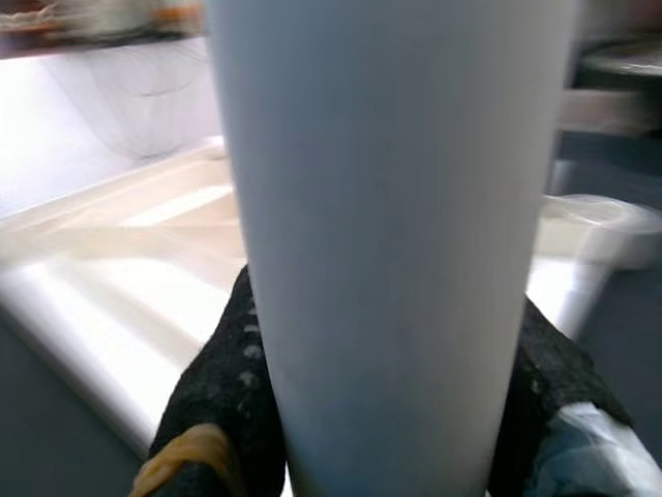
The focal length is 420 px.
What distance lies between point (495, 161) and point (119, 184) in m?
0.46

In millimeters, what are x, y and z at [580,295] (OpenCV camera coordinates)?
(154, 32, 258)

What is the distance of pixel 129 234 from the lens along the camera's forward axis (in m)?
0.38

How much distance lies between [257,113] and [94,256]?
36.5 cm

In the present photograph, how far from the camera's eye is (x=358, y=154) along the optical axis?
0.05 m

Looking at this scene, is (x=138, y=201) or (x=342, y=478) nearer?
(x=342, y=478)

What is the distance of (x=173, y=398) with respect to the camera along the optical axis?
0.198ft

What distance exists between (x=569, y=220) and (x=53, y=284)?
0.39 meters

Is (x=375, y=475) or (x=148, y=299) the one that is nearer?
(x=375, y=475)

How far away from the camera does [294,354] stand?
54 millimetres

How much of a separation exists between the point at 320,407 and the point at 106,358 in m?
0.25

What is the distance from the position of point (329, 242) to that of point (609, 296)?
267mm

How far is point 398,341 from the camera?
0.05 meters

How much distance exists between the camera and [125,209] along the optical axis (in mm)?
417

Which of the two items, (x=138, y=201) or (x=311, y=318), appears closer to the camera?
(x=311, y=318)

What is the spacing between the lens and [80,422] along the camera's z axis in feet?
0.78

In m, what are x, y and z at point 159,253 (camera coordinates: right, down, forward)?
(-0.143, 0.008, 0.354)

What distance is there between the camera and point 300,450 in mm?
60

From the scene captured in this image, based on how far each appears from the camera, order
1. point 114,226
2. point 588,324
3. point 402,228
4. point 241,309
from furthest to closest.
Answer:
1. point 114,226
2. point 588,324
3. point 241,309
4. point 402,228

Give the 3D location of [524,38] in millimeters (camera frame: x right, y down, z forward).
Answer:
(20, -21, 43)

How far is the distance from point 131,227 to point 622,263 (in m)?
0.39

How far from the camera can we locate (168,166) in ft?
1.50

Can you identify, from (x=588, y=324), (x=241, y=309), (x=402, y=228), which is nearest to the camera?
(x=402, y=228)
